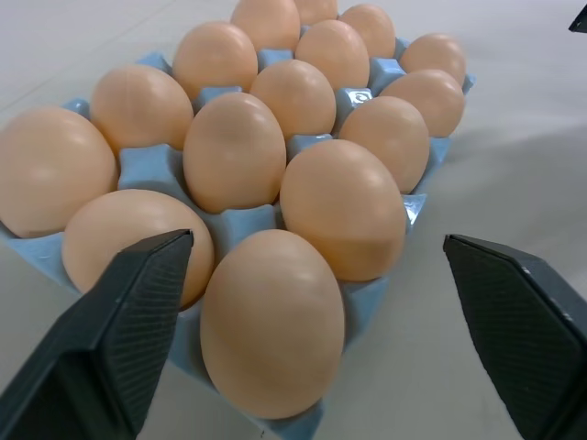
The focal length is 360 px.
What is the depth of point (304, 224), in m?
0.123
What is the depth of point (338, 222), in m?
0.117
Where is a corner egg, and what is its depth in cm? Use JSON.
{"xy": [271, 321], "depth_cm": 8.7}
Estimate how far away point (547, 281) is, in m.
0.067
